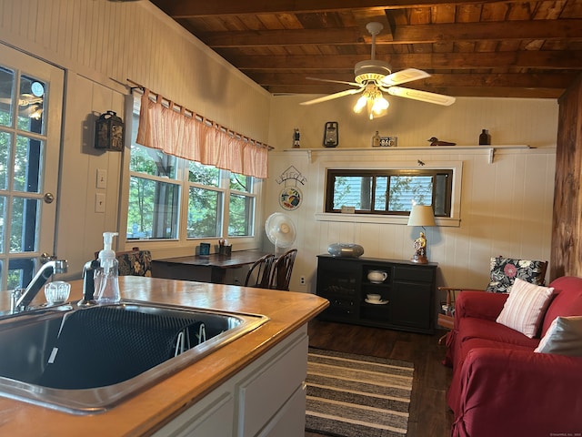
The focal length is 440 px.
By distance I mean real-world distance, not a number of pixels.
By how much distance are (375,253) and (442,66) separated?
221 centimetres

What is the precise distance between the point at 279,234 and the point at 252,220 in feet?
2.70

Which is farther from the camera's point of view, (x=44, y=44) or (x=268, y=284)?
(x=268, y=284)

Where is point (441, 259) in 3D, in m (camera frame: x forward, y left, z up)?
(5.02, -1.73, -0.48)

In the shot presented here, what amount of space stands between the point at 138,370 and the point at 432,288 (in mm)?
4047

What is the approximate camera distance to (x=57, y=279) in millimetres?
2902

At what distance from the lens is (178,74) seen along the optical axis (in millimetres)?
3932

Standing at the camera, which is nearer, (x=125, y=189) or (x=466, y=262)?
(x=125, y=189)

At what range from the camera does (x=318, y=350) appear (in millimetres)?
3922

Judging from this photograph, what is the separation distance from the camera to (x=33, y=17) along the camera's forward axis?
2.54m

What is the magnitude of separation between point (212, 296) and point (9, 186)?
5.25ft

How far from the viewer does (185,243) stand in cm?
422

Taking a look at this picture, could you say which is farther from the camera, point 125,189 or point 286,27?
point 286,27

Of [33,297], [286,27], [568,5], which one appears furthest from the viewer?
[286,27]

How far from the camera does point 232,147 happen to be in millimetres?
4762

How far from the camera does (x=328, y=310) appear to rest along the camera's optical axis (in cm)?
512

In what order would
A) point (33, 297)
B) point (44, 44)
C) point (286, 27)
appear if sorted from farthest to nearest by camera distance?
point (286, 27), point (44, 44), point (33, 297)

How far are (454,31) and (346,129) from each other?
82.2 inches

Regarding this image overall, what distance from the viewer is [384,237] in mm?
5266

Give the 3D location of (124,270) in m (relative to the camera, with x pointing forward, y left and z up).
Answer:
(3.09, 1.18, -0.37)

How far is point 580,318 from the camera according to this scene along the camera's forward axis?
2076mm

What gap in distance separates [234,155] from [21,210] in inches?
98.7

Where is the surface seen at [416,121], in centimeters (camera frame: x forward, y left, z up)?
(521, -150, 115)
